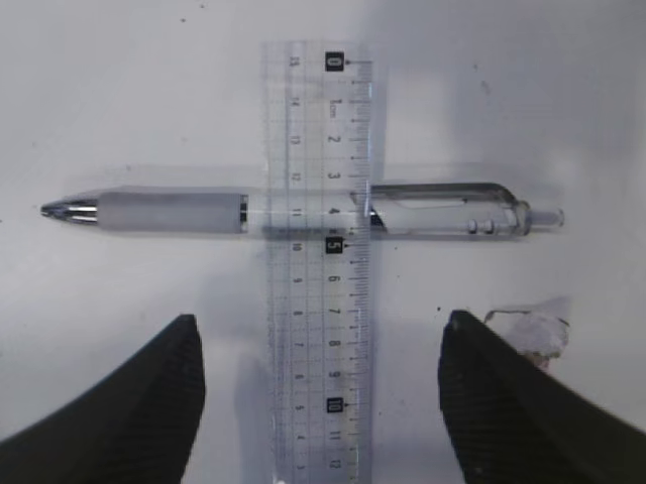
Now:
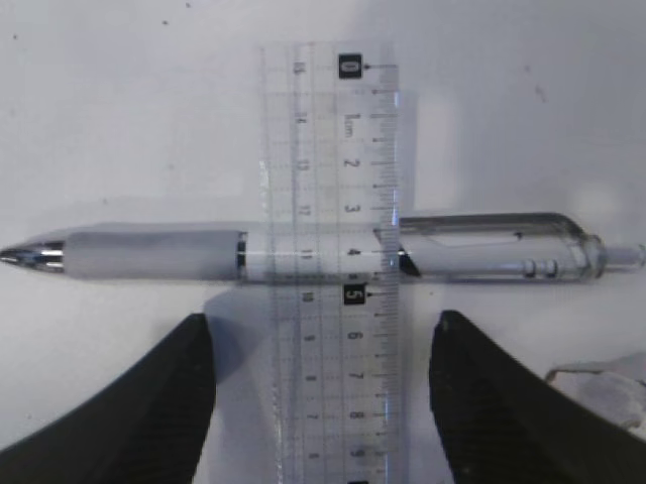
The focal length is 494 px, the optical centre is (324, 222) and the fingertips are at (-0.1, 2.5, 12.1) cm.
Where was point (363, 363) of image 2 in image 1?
[340, 301]
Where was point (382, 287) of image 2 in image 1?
[356, 240]
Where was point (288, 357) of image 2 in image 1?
[280, 295]
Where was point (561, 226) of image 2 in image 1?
[498, 193]
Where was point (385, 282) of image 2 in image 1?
[358, 236]
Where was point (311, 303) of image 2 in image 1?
[299, 252]
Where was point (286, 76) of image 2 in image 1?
[283, 67]
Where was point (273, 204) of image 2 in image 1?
[270, 171]
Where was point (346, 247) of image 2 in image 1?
[328, 207]
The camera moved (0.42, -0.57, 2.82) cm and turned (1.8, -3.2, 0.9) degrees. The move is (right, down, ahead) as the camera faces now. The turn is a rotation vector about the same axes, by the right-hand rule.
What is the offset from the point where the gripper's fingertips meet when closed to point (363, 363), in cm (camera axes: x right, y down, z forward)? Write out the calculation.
In image 1: (340, 301)
Lens distortion: small
Without the rotation = (340, 301) rotated by (-1.8, 3.2, -0.9) degrees = (369, 317)
Disparity in y = 317 - 363 = -46 px
Pixels from centre = 317 - 222 = 95 px
Depth = (focal length · move down - pixels from centre · move ahead) / disparity = (494 · (-0.57) - 95 · 2.82) / (-46) = (-281.58 - 267.9) / (-46) = -549.48 / (-46) = 11.9 cm
Right of the camera = (x - centre x) · depth / focal length = (363 - 324) · 11.9 / 494 = 0.9 cm
Down from the camera = (y - centre y) · depth / focal length = (363 - 222) · 11.9 / 494 = 3.4 cm
Offset = (right, down, depth) - fingertips = (0.9, 3.4, 11.9) - (-0.1, 2.5, 12.1) = (1.0, 0.9, -0.2) cm
Would closing now pinch that exact spot? yes
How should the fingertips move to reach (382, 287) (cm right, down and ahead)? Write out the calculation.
In image 1: (356, 240)
Lens distortion: small
Without the rotation = (356, 240) rotated by (-1.8, 3.2, -0.9) degrees = (384, 255)
Disparity in y = 255 - 287 = -32 px
Pixels from centre = 255 - 222 = 33 px
Depth = (focal length · move down - pixels from centre · move ahead) / disparity = (494 · (-0.57) - 33 · 2.82) / (-32) = (-281.58 - 93.06) / (-32) = -374.64 / (-32) = 11.7 cm
Right of the camera = (x - centre x) · depth / focal length = (382 - 324) · 11.7 / 494 = 1.4 cm
Down from the camera = (y - centre y) · depth / focal length = (287 - 222) · 11.7 / 494 = 1.5 cm
Offset = (right, down, depth) - fingertips = (1.4, 1.5, 11.7) - (-0.1, 2.5, 12.1) = (1.5, -1.0, -0.4) cm
Would closing now pinch that exact spot? maybe
